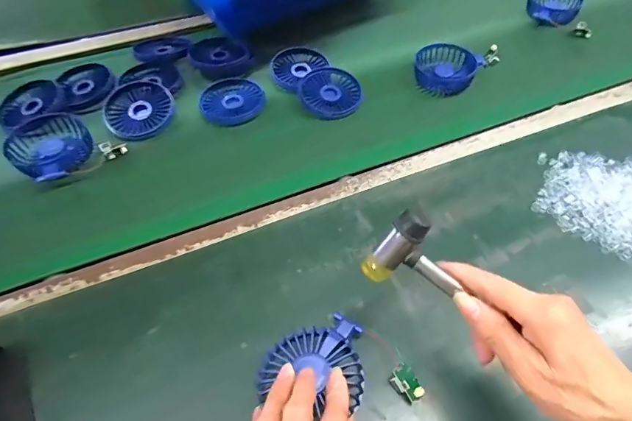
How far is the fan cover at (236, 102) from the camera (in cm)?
59.0
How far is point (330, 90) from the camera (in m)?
0.586
